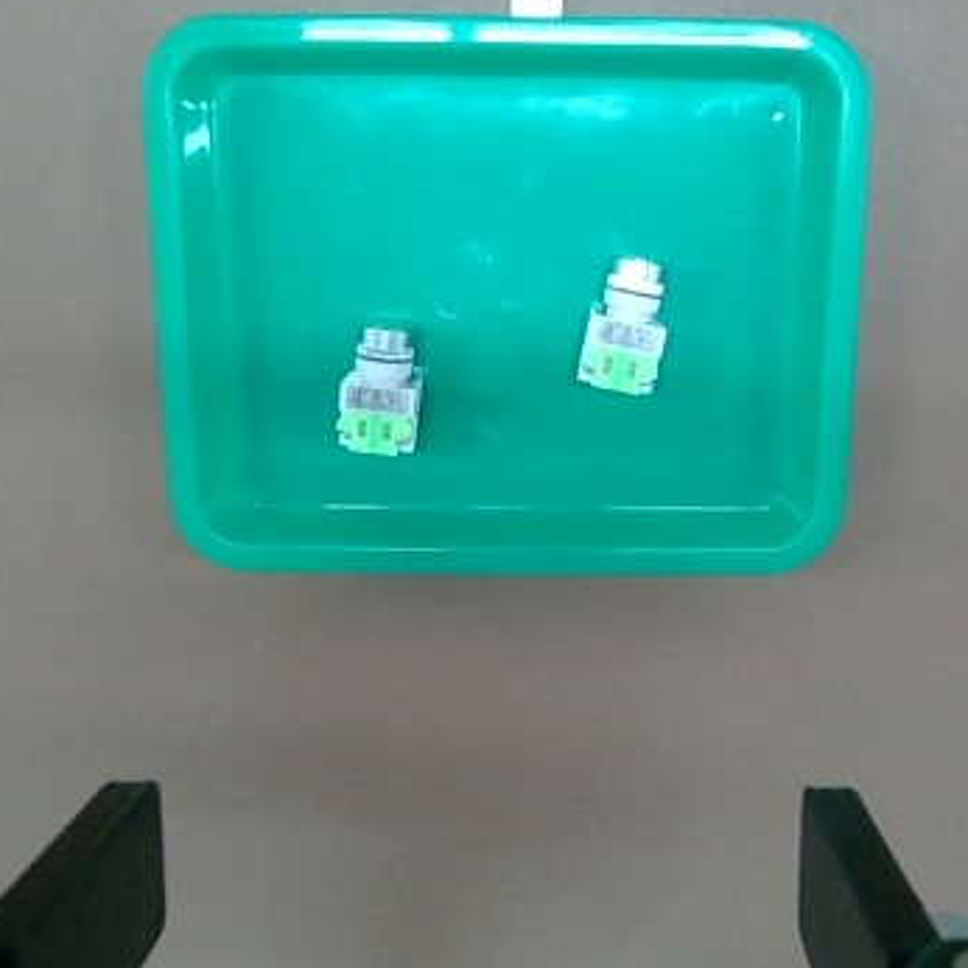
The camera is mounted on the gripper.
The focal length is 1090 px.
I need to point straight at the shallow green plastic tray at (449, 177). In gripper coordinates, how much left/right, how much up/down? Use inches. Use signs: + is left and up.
(1.6, 5.5)

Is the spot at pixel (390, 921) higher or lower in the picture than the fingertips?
lower

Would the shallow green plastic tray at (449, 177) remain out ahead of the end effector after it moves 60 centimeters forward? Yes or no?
no

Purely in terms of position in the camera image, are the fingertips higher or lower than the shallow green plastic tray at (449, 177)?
lower

